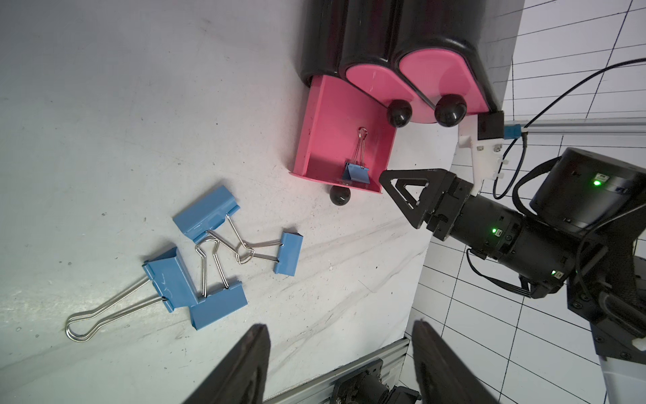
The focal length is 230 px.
Q: Looking at the boxy blue clip near (203, 216), how wide is it in cm?
A: 3.1 centimetres.
Q: Tell me the distance from the camera to the boxy blue clip near (203, 216). Measure in cm.
A: 20.9 centimetres.
